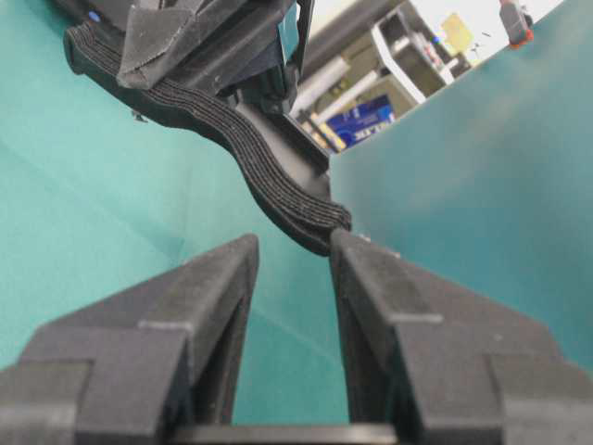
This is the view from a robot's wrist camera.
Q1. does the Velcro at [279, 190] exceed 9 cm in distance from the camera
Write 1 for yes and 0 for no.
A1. 1

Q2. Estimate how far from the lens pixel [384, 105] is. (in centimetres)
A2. 250.0

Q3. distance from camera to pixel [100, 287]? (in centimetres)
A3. 40.9

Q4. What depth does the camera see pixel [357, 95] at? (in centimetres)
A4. 254.9

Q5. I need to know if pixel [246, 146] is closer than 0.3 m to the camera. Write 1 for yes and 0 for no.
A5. 1

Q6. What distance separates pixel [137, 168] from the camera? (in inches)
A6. 20.7

